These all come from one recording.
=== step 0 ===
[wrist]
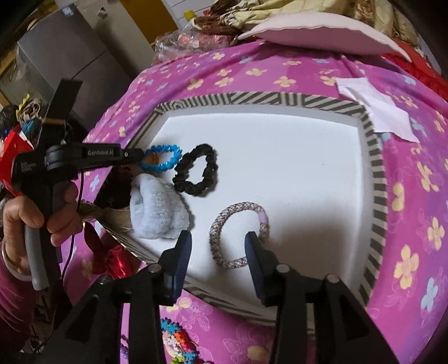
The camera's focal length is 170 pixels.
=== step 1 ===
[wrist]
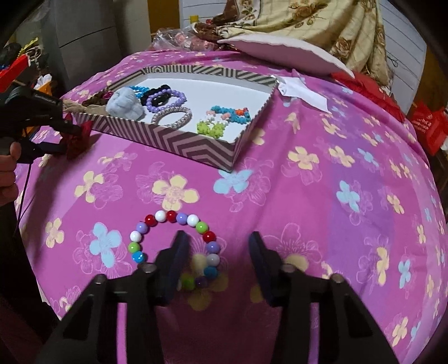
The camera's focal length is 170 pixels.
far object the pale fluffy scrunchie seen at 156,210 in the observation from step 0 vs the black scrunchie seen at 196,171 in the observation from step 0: black scrunchie
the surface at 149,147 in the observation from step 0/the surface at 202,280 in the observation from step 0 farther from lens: surface at 149,147 in the observation from step 0
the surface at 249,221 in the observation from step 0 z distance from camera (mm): 157
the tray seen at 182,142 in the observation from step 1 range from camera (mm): 159
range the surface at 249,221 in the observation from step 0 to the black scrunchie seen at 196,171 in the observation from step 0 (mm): 93
